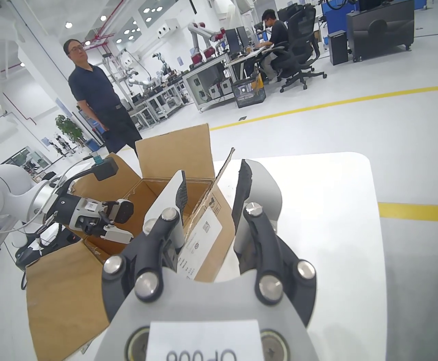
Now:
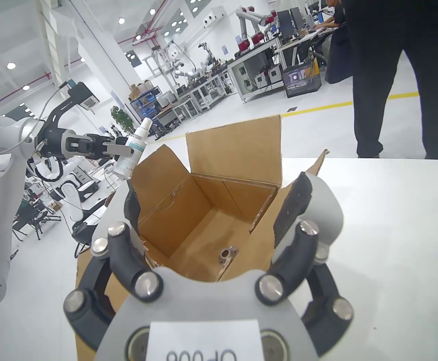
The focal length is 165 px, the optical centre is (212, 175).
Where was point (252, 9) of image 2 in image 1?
[203, 25]
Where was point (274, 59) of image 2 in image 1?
[225, 72]
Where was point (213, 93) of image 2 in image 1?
[170, 102]
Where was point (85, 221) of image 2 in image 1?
[30, 246]
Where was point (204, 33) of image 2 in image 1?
[159, 43]
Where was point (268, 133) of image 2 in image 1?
[201, 138]
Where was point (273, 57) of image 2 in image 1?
[224, 71]
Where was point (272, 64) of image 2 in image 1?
[223, 77]
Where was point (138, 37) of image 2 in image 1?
[87, 42]
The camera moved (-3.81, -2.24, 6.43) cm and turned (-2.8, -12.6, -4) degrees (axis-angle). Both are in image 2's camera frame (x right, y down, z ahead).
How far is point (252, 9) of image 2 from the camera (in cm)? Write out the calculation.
Match in image 1: (203, 25)
Lens distortion: too large to triangulate
Depth ≈ 312.6 cm
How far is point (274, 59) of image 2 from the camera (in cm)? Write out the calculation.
Match in image 1: (225, 72)
Lens distortion: too large to triangulate
Depth ≈ 322.8 cm
